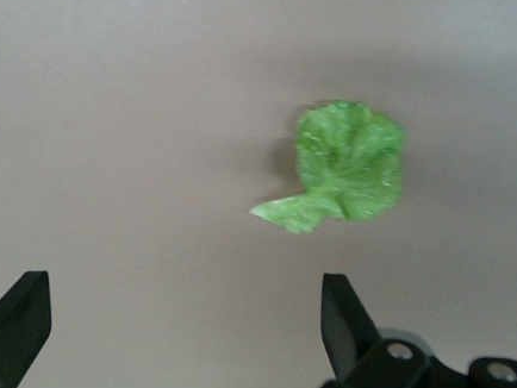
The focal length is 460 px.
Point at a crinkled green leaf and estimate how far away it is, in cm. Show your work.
Position in the image: (349, 144)
Edge pixels: (311, 230), (373, 111)
Size in pixels = sqrt((373 - 311)^2 + (230 - 111)^2) = 134 px
Real size ≈ 14.2 cm
Depth = focal length * real size / size in pixels = 460 * 14.2 / 134 = 48.7 cm
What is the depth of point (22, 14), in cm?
47.3
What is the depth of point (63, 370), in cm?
55.8
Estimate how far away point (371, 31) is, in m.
0.454
